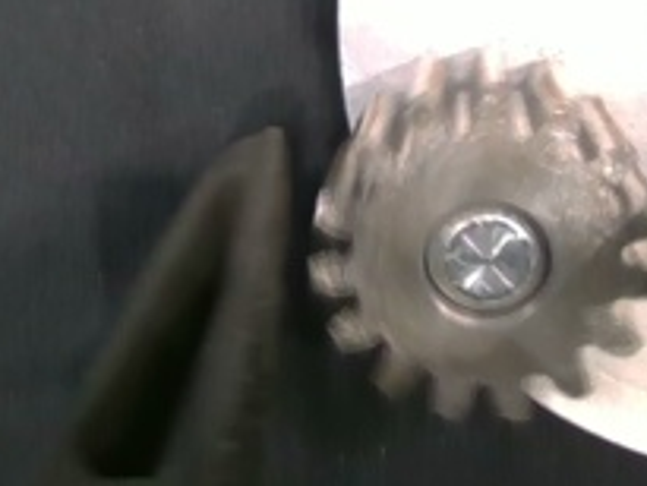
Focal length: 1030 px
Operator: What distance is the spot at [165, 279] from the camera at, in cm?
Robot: 9.6
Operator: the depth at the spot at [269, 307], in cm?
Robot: 9.9
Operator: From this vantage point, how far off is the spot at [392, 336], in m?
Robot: 0.121
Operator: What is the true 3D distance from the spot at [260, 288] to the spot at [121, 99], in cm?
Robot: 6.6
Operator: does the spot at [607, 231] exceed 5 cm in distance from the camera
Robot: yes
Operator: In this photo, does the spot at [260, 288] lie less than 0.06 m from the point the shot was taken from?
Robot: no
